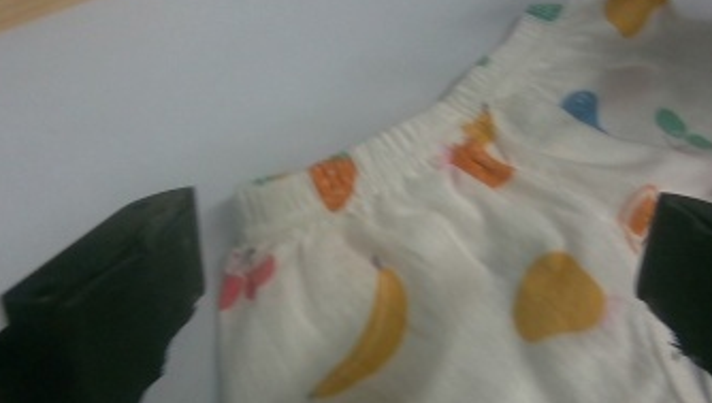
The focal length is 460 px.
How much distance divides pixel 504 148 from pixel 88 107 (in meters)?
0.160

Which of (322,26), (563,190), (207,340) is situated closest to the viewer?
(207,340)

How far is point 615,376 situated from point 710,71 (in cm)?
16.5

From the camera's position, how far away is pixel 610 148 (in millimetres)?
178

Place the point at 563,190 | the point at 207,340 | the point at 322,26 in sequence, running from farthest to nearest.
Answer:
the point at 322,26 > the point at 563,190 > the point at 207,340

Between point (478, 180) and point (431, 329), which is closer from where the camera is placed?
point (431, 329)

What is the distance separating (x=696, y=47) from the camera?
0.691 feet

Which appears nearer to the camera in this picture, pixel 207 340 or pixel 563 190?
pixel 207 340

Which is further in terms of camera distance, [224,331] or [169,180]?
[169,180]

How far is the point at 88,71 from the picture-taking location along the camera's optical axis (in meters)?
0.188

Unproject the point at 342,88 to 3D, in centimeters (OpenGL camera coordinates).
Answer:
(-0.6, 4.8, -19.5)

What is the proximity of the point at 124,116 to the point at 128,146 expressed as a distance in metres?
0.014

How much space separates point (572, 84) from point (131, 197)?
0.616 ft

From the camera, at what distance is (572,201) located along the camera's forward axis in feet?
0.533

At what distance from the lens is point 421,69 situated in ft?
0.667

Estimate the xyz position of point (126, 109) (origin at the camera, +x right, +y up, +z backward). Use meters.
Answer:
(-0.088, 0.035, -0.181)

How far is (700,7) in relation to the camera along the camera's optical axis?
0.799ft

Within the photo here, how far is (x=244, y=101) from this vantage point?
18.7cm

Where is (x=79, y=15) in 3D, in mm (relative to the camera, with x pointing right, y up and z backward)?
(-119, 80, -202)

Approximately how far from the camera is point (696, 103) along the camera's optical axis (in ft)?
0.679

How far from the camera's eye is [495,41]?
21.6 cm

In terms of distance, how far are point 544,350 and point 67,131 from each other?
0.185 metres
